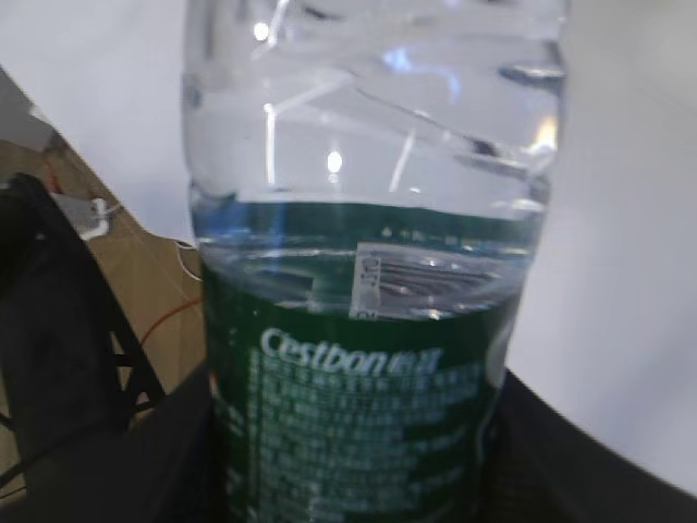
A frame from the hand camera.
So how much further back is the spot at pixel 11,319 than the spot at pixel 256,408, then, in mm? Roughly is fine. ~483 millimetres
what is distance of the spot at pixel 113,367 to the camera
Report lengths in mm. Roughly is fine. ~527 millimetres
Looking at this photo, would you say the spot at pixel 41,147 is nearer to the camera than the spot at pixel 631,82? no
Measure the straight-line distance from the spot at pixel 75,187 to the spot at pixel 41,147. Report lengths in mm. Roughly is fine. ~157 millimetres
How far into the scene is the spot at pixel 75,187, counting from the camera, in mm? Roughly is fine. ~1506 millimetres
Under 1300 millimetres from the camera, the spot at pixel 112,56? yes
